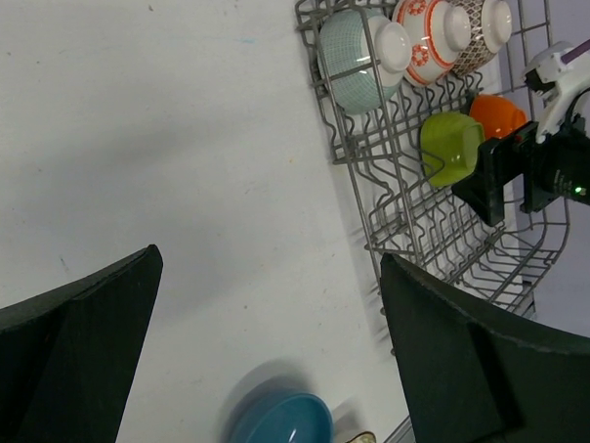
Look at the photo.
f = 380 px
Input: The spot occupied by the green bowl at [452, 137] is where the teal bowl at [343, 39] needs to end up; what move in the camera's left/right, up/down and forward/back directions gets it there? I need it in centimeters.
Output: 16.0 to the right, 7.3 down and 11.8 forward
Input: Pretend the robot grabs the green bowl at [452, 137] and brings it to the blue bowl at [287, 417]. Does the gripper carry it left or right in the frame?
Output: left
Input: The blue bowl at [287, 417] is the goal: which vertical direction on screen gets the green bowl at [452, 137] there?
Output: down
